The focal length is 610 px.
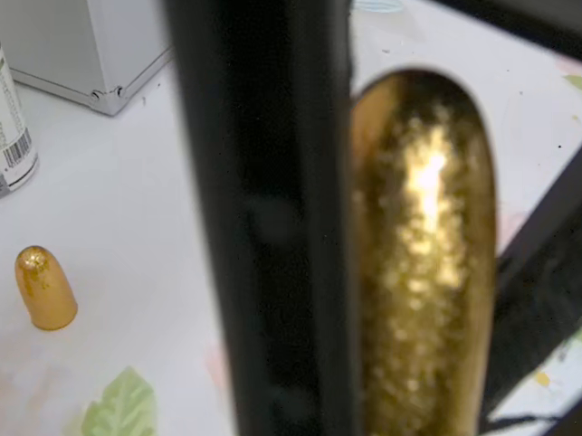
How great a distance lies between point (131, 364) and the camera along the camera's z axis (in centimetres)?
27.9

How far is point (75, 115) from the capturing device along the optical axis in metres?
0.388

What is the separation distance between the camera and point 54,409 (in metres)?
0.266

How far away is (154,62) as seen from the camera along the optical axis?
40.3cm

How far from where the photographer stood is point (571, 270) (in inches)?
2.75

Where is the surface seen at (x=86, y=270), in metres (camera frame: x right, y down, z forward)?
(-0.097, 0.024, 0.312)

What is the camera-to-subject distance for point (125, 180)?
0.353m

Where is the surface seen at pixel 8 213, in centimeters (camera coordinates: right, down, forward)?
(-14.3, -0.2, 33.7)

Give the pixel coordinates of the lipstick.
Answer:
(422, 305)

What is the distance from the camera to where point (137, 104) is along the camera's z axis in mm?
395

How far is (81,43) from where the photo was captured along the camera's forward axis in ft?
1.171
